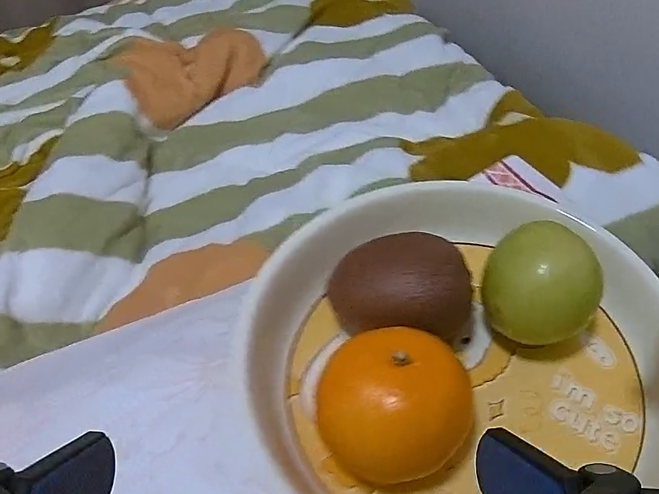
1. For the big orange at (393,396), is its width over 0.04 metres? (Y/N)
Y
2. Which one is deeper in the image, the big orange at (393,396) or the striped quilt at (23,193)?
the striped quilt
